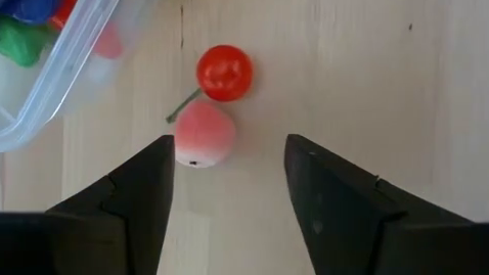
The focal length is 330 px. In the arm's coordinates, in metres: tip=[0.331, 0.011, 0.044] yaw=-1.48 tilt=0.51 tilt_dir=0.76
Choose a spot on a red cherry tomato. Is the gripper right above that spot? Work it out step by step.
Red cherry tomato: at (225, 74)
Spot straight below the gripper: (252, 138)
Gap right in the picture ≈ -0.007 m
Gap up in the picture ≈ 0.030 m
Picture right, in the arm's axes = (cos(yaw), sin(yaw)) = (cos(-1.48), sin(-1.48)) = (0.091, -0.996)
Picture up, in the arm's axes = (-sin(yaw), cos(yaw)) = (0.996, 0.091)
Move = gap right × picture right + gap up × picture up = -0.007 × (0.091, -0.996) + 0.030 × (0.996, 0.091) = (0.029, 0.010) m
Target = tip + move = (0.331, 0.011) + (0.029, 0.010) = (0.360, 0.021) m
Distance to move = √(0.029² + 0.010²) = 0.031 m
Lined up (within 0.02 m)? 0.031 ≥ 0.02, so no
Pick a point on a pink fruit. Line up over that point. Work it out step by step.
Pink fruit: at (204, 134)
Spot straight below the gripper: (252, 138)
Gap right in the picture ≈ -0.017 m
Gap up in the picture ≈ 0.004 m
Picture right, in the arm's axes = (cos(yaw), sin(yaw)) = (cos(-1.48), sin(-1.48)) = (0.091, -0.996)
Picture up, in the arm's axes = (-sin(yaw), cos(yaw)) = (0.996, 0.091)
Move = gap right × picture right + gap up × picture up = -0.017 × (0.091, -0.996) + 0.004 × (0.996, 0.091) = (0.002, 0.017) m
Target = tip + move = (0.331, 0.011) + (0.002, 0.017) = (0.333, 0.028) m
Distance to move = √(0.002² + 0.017²) = 0.017 m
Lined up before moving (within 0.02 m)? 0.017 < 0.02, so yes
